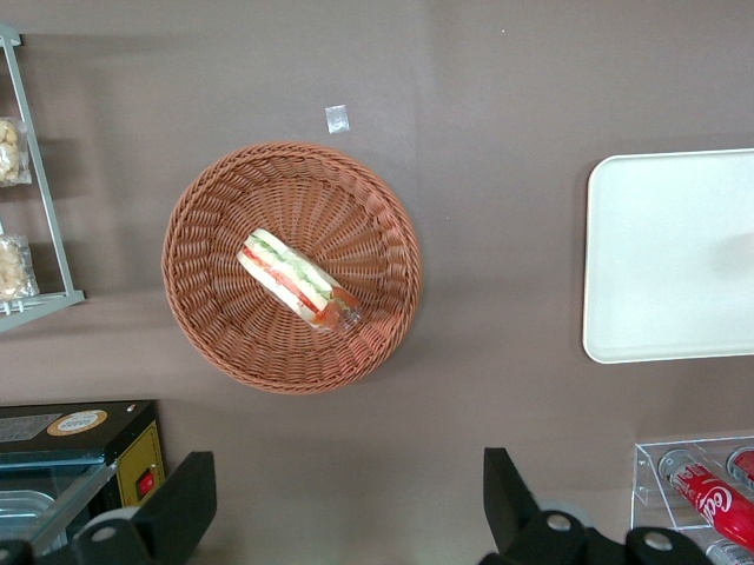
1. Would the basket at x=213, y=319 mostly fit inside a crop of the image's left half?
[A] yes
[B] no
A
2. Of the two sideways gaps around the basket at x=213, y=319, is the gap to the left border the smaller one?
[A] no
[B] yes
B
